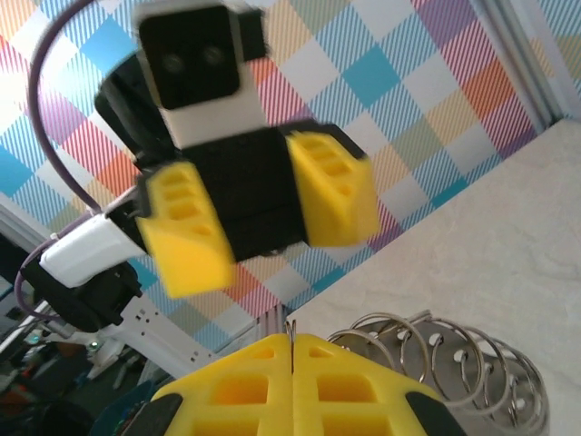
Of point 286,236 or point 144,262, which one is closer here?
point 286,236

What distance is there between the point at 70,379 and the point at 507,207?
161.22 inches

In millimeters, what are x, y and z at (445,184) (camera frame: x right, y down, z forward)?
(359, -78, 802)

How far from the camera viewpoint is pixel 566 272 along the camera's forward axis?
0.47 metres

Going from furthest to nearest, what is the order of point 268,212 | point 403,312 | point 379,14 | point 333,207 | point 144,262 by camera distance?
point 144,262 > point 379,14 > point 403,312 > point 268,212 > point 333,207

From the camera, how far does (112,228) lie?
0.32 m

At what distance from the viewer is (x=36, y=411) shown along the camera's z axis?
2.88m

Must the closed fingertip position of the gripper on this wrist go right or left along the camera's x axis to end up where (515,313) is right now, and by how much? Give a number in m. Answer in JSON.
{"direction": "right", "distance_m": 0.306}

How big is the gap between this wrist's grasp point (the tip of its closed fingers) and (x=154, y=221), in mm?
68

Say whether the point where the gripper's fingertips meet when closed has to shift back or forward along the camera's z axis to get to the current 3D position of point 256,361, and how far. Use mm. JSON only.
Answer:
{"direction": "back", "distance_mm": 18}

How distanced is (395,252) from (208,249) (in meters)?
0.68

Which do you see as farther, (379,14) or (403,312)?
(379,14)

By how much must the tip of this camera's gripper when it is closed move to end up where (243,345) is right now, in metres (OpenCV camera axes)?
(-0.105, 0.273, 0.774)

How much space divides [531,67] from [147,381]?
3.750ft

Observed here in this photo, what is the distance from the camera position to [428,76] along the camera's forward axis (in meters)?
0.71

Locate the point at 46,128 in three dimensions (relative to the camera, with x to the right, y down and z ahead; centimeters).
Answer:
(-47.7, -18.1, 70.4)

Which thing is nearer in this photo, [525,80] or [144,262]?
[525,80]

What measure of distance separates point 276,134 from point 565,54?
0.69 m

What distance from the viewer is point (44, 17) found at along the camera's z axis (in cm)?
63.0

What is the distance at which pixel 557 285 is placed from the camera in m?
0.46

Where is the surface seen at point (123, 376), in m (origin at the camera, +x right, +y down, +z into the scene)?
(-1.531, 1.476, 3.320)

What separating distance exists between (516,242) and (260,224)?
0.52 m

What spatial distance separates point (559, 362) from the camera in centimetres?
40.0

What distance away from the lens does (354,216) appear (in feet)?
0.41

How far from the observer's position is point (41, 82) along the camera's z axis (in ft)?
2.20

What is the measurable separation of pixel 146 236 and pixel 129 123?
0.481 feet

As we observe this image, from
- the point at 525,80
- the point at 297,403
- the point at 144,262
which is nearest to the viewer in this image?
the point at 297,403
